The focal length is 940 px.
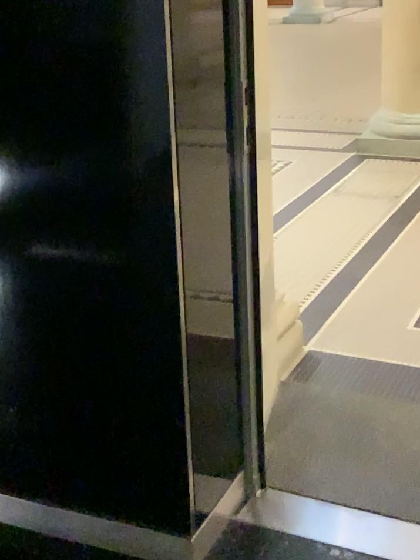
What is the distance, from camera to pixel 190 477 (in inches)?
94.2

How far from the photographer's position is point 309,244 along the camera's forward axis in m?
4.60

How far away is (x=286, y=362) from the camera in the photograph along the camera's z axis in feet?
11.0

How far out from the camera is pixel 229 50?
2186 mm

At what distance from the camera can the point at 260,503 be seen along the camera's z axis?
8.37 ft

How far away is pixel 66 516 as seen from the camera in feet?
8.08

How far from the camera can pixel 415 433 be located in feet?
9.45
